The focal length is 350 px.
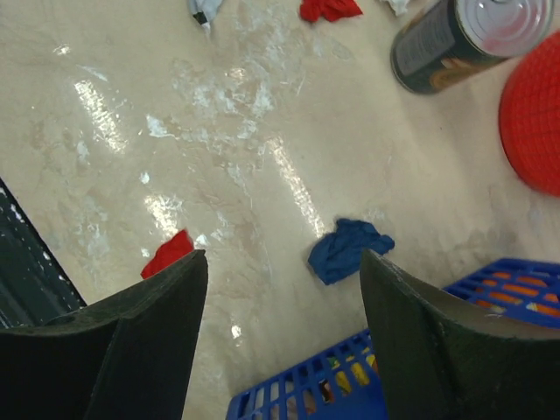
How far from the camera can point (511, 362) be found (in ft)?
0.16

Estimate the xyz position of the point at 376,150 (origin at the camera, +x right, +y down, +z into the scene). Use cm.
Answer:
(9.0, -6.5, 34.5)

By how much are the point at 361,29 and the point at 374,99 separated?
0.07 m

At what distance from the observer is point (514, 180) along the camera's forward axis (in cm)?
36.8

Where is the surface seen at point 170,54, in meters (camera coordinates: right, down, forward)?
(-0.107, -0.147, 0.312)

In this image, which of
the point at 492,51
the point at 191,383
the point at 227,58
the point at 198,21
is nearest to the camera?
the point at 492,51

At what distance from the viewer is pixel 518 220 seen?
372 millimetres

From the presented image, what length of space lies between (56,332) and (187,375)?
0.223 feet

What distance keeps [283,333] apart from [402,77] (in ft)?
0.92

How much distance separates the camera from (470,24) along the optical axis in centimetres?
23.6

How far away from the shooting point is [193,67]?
0.32m

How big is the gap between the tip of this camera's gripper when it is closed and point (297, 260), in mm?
197

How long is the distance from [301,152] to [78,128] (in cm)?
20.5

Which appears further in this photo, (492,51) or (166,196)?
(166,196)

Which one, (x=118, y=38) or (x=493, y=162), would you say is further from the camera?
(x=493, y=162)

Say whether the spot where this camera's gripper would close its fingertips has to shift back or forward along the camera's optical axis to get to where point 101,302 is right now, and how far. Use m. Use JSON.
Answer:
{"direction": "back", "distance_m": 0.060}

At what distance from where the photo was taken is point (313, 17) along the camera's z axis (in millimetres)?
318

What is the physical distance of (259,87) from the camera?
0.33 m

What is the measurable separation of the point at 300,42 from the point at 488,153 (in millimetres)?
227

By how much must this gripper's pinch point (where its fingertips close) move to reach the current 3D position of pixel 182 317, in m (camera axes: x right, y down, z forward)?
(-0.032, 0.015, -0.038)

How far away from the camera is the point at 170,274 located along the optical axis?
4.32 inches

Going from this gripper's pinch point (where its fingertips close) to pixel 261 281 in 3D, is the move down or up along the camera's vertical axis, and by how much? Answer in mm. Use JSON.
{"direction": "down", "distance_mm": 47}

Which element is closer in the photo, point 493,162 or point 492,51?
point 492,51

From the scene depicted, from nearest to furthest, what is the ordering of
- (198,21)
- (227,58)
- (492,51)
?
(492,51) → (198,21) → (227,58)

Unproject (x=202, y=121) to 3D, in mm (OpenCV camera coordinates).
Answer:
(-79, -88, 321)

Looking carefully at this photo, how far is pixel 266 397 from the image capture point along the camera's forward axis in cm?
30.7

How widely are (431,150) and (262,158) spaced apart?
17.4cm
